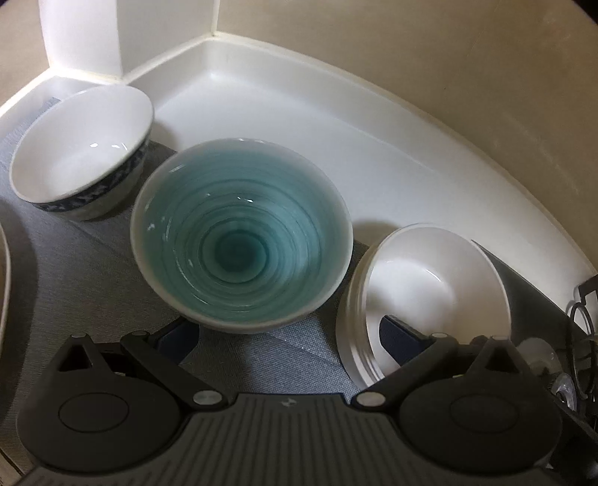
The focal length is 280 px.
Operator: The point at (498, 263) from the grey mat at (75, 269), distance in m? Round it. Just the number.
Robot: 0.40
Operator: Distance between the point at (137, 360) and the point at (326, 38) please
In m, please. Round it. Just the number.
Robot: 0.32
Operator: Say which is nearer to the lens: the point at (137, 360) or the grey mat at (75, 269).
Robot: point at (137, 360)
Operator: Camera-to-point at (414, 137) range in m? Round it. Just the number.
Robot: 0.28
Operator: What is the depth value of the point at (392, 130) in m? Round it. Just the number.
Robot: 0.28
